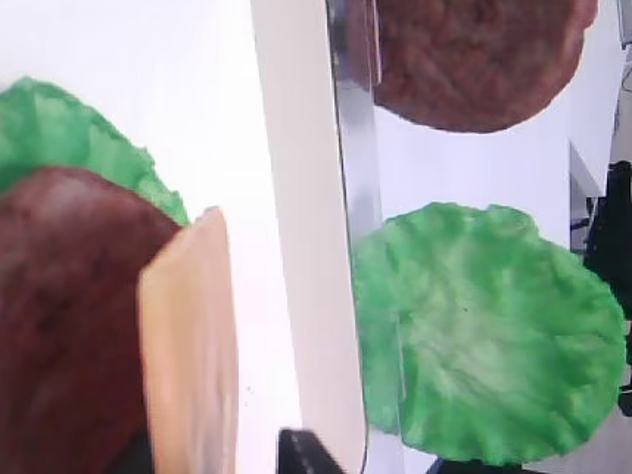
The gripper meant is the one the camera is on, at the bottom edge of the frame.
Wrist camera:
**Question:** Teleop question: on the wrist feed, do I drive up or down to aim at the meat patty near column 479, row 44?
**Answer:** Up

**Question:** how far ahead of the gripper tips is the meat patty near column 479, row 44 along its axis
**Answer:** 17.2 centimeters

**Question:** How far left or right of the fingertips is the meat patty near column 479, row 44?
**Answer:** Right by 9.3 centimeters

